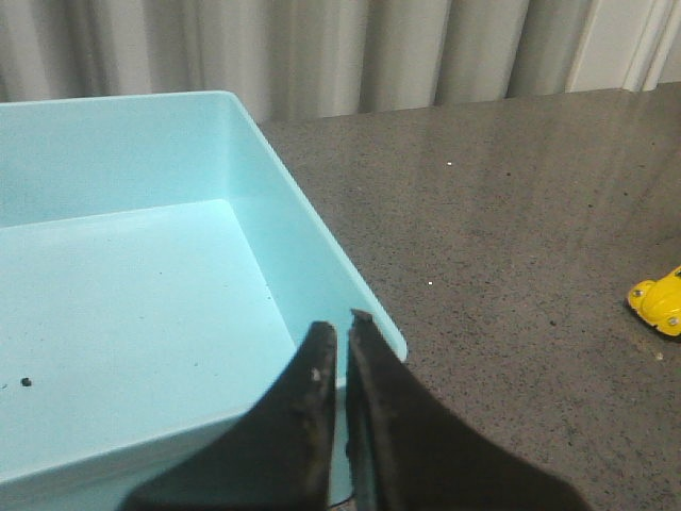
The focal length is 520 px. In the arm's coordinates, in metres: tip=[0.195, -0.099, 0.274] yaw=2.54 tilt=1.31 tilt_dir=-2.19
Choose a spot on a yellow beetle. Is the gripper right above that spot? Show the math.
Yellow beetle: at (655, 300)
Going straight down, the gripper lands: below the picture
Offset right in the picture: about 0.242 m
Offset up in the picture: about 0.204 m
Picture right, in the arm's axes = (cos(yaw), sin(yaw)) = (cos(2.54), sin(2.54)) = (-0.824, 0.566)
Picture up, in the arm's axes = (-sin(yaw), cos(yaw)) = (-0.566, -0.824)
Move = offset right * picture right + offset up * picture up = 0.242 * (-0.824, 0.566) + 0.204 * (-0.566, -0.824) = (-0.315, -0.031) m
New position = tip + move = (0.195, -0.099) + (-0.315, -0.031) = (-0.120, -0.130) m
Distance to move = sqrt((-0.315)^2 + (-0.031)^2) = 0.317 m
Lined up (within 0.02 m)? 0.317 >= 0.02, so no
